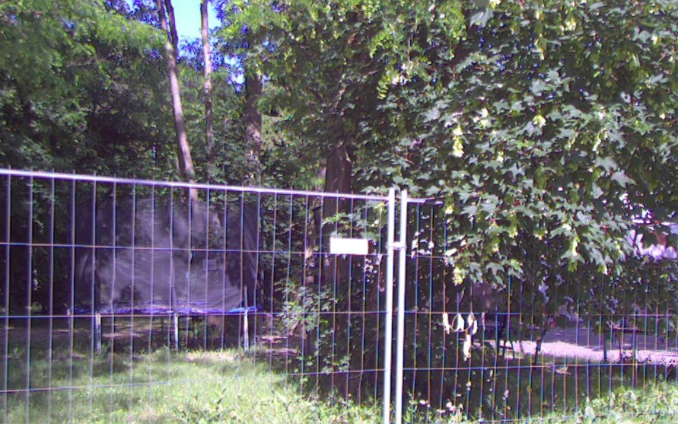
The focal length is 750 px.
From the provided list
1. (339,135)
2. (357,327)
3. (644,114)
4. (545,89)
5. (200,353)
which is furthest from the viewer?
(200,353)

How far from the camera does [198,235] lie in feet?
42.5

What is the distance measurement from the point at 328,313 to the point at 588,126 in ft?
13.8

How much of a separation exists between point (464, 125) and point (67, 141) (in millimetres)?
21629

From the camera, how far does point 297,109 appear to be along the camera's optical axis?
7.09 meters

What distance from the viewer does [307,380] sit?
853cm

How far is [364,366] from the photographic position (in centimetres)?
796

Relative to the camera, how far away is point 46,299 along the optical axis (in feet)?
77.4

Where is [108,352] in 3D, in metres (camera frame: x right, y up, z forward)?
(-3.85, -2.24, 12.15)

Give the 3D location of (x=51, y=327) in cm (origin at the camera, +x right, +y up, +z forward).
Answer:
(-745, -287, 1887)

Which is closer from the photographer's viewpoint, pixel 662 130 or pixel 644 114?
pixel 644 114

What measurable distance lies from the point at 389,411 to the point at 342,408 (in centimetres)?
47

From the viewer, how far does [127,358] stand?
1149cm

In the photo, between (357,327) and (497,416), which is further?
(357,327)

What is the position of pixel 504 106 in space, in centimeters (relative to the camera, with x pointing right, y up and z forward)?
(105, 64, 493)

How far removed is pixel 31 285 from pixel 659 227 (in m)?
21.8

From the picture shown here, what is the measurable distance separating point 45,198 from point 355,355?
44.4 feet

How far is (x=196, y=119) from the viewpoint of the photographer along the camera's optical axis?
58.7 ft

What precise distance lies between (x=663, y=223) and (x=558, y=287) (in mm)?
3046

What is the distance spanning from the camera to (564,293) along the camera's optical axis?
26.5ft

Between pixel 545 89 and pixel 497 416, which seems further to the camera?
pixel 497 416

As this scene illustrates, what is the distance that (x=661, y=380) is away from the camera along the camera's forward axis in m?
10.1

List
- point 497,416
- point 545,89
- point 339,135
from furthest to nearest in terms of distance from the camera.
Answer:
1. point 339,135
2. point 497,416
3. point 545,89
